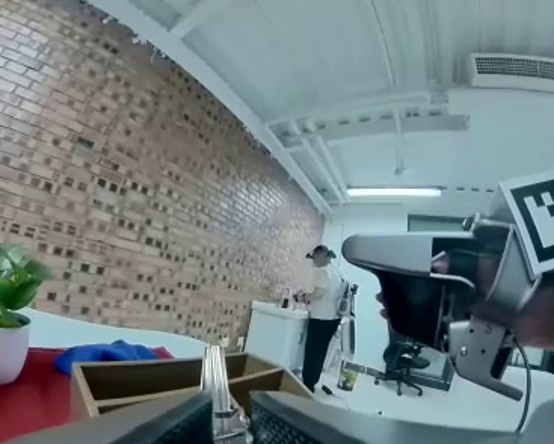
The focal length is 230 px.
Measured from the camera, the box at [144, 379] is 5.5 inches away.
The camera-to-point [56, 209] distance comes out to 34.9 inches.
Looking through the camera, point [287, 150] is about 125.8 inches away.
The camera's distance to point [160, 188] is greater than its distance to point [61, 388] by 52.2 inches.
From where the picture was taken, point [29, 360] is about 7.2 inches away.
